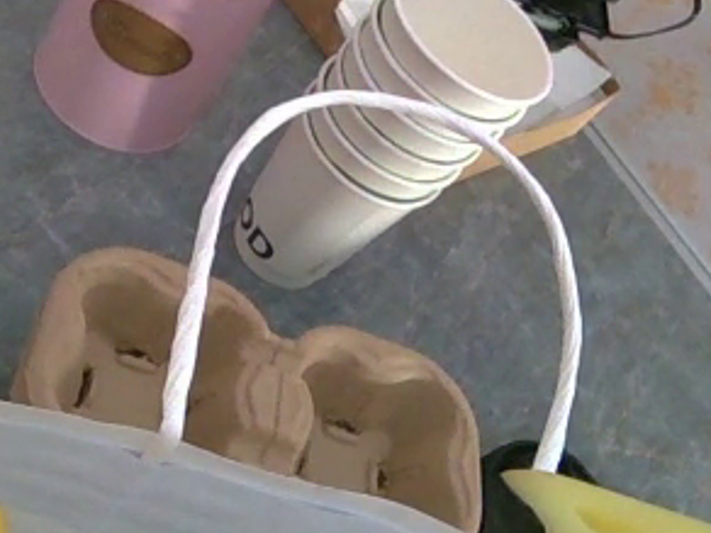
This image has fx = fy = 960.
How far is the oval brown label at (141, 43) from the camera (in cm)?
51.1
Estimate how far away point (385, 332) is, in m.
0.576
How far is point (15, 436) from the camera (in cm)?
16.8
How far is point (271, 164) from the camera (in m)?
0.524
